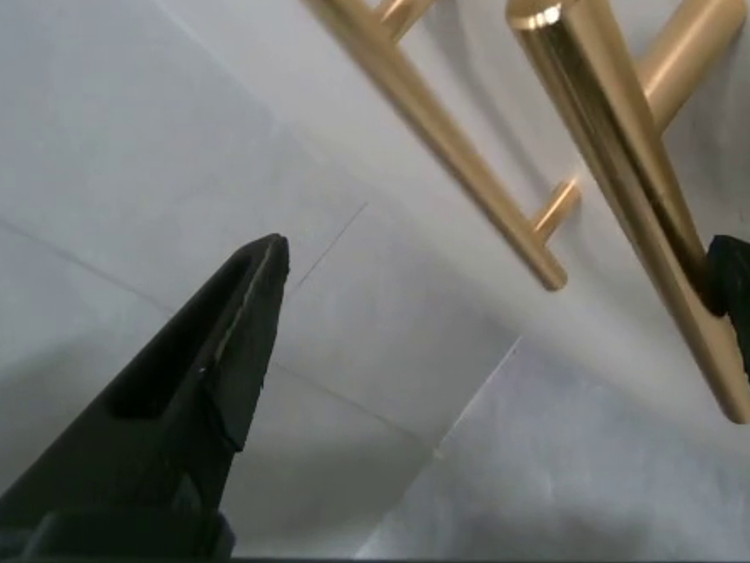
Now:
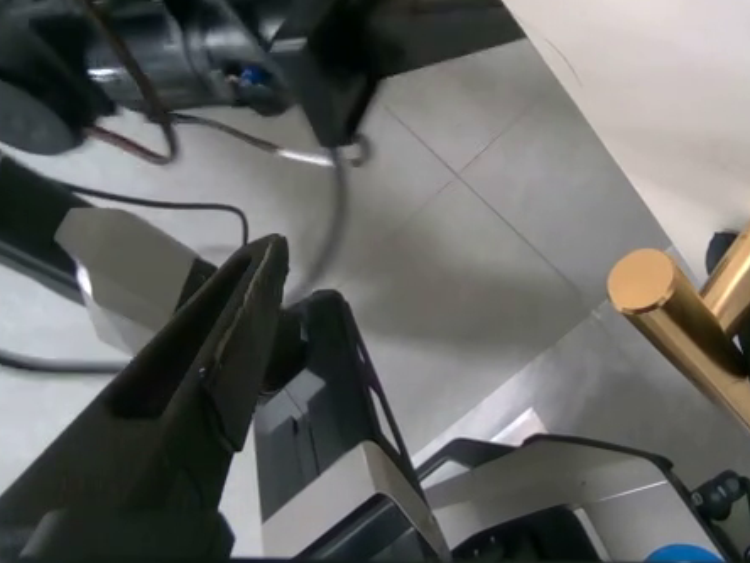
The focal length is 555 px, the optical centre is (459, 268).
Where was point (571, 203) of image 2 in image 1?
[384, 351]
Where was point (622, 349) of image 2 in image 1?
[470, 488]
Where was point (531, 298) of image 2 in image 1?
[364, 457]
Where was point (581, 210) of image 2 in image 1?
[396, 356]
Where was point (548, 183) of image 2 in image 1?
[354, 337]
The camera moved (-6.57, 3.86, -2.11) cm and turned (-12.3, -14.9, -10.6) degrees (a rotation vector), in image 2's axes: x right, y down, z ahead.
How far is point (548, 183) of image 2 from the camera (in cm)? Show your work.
Same point in image 1: (354, 337)
Lens distortion: small
Without the rotation = (354, 337) rotated by (12.3, 14.9, 10.6) degrees = (500, 210)
Parallax in x = 500 − 548 = -48 px
Pixels from centre = 500 − 459 = 41 px
Depth = (focal length × move right − pixels from centre × move ahead) ÷ parallax = (555 × (-6.57) − 41 × (-2.11)) ÷ (-48) = (-3646.35 − (-86.51)) ÷ (-48) = -3559.84 ÷ (-48) = 74.2 cm
